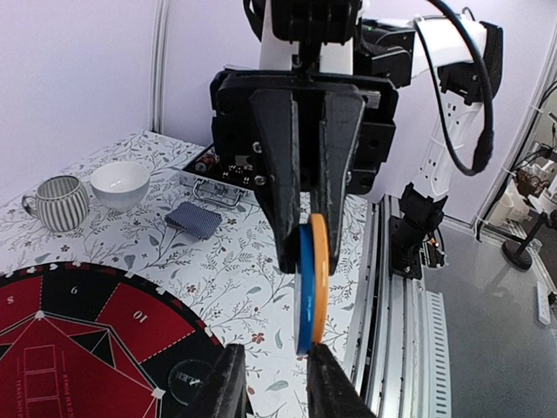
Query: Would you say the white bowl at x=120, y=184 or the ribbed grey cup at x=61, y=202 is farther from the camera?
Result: the white bowl
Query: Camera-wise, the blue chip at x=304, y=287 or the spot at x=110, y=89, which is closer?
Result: the blue chip at x=304, y=287
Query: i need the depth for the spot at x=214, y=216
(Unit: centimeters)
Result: 52.4 cm
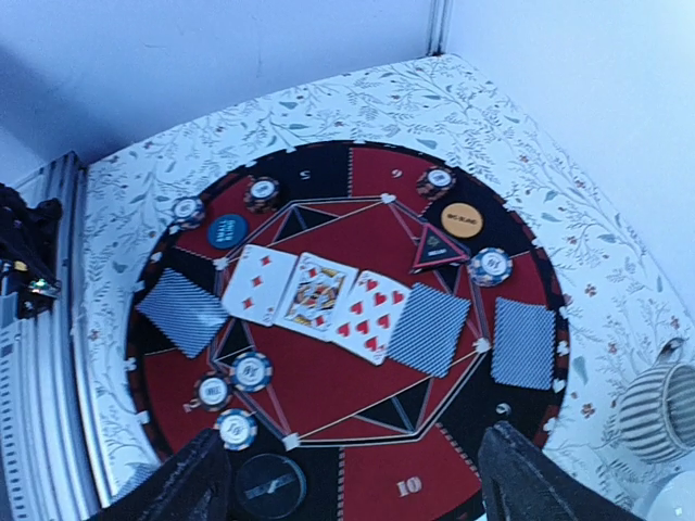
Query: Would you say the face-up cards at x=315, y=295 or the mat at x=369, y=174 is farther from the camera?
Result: the mat
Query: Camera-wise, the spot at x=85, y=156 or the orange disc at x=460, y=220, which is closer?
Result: the orange disc at x=460, y=220
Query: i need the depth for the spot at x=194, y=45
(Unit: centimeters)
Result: 49.1 cm
